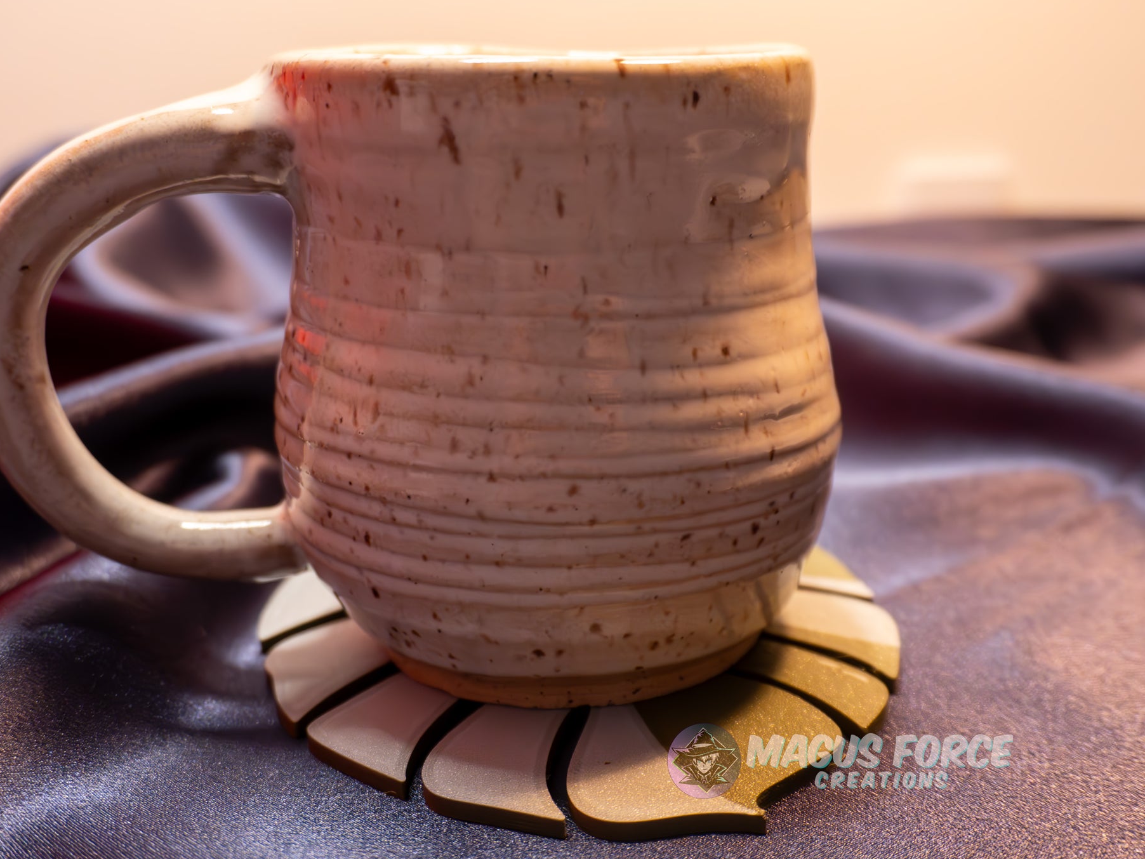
Prompt: how far is the mug handle at (20, 310) from the coaster beneath mug at (593, 746) in real life
In cm, please. Reply in plain English.
Response: The mug handle at (20, 310) lies at a distance from the coaster beneath mug at (593, 746) of about 11.0 cm.

Prompt: how far is the ceramic mug at (480, 351) from the mug rim at (547, 58) in real life
In cm, please. Reply in plain English.
Response: The ceramic mug at (480, 351) lies at a distance from the mug rim at (547, 58) of about 4.2 cm.

Prompt: how far is the point at (285, 741) from the mug foot at (572, 684) in real life
In cm, please. Reply in plain English.
Response: The point at (285, 741) lies at a distance from the mug foot at (572, 684) of about 4.9 cm.

Prompt: how far is the point at (292, 76) from the point at (1100, 578) in real life
In cm, please. Reply in plain English.
Response: The point at (292, 76) lies at a distance from the point at (1100, 578) of about 19.0 cm.

Prompt: How far off is the point at (1100, 578) from whoever took this picture? In cm, please. Reply in plain English.
Response: Relative to the camera, the point at (1100, 578) sits at a depth of 31.4 cm.

